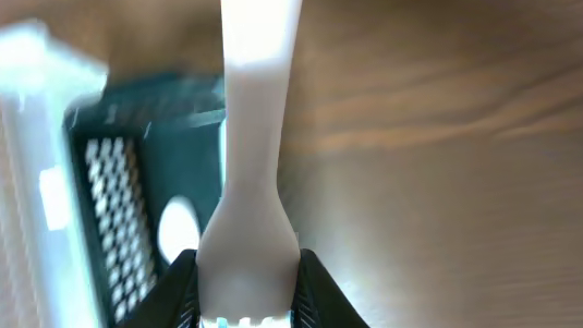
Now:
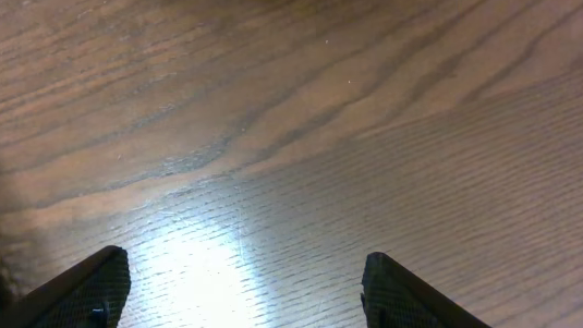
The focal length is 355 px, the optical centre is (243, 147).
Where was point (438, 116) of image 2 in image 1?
out of view
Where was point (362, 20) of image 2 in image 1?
out of view
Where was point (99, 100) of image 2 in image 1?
[395, 56]
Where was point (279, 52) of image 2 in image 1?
[557, 37]
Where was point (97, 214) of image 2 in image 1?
[369, 146]
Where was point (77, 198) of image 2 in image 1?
[356, 130]
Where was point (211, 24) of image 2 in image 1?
[502, 9]
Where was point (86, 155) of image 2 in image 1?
[373, 97]
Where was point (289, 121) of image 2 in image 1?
[555, 94]
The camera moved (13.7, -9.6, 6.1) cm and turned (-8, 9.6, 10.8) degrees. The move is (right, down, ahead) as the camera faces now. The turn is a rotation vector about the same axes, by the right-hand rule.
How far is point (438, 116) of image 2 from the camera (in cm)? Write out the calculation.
Same point in image 1: out of view, so can't triangulate
Estimated depth ≈ 21.2 cm
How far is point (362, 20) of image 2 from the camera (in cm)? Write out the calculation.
Same point in image 1: out of view, so can't triangulate
Estimated depth ≈ 20.1 cm
